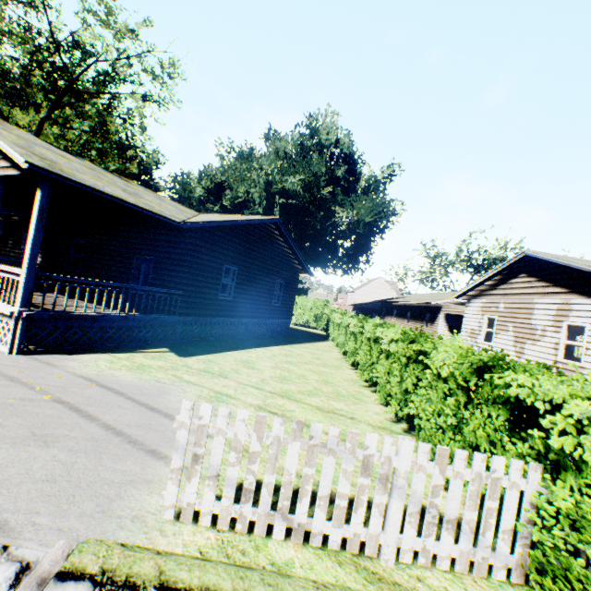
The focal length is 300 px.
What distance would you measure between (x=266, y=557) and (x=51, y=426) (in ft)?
12.5

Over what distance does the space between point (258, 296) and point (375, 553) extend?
45.9ft

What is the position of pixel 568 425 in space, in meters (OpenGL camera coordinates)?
(2.52, -1.20, -2.73)

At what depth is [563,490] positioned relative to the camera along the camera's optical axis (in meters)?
2.80

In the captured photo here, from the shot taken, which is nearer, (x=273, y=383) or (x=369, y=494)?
(x=369, y=494)

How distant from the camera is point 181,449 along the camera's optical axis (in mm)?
3082

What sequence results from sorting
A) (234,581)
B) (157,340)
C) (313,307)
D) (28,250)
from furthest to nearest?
(313,307) → (157,340) → (28,250) → (234,581)

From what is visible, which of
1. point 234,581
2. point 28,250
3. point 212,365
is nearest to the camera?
point 234,581

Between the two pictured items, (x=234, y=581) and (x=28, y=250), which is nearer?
(x=234, y=581)

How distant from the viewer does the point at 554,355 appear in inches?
473

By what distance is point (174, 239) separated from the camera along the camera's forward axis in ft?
39.8

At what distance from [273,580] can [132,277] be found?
510 inches

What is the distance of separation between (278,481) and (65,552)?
7.85 ft

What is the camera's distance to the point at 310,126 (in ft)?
132

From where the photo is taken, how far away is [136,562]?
8.29ft

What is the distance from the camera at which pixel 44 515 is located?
9.61 feet

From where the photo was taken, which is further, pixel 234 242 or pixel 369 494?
pixel 234 242

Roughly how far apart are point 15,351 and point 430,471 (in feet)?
30.4

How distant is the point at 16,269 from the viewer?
24.5ft

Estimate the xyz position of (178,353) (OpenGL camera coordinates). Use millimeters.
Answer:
(-4055, -2003, -10258)

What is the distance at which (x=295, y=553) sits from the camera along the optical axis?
9.86 feet

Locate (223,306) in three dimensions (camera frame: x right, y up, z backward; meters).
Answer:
(-3.38, -0.50, -13.98)

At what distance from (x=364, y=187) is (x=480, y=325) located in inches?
1205
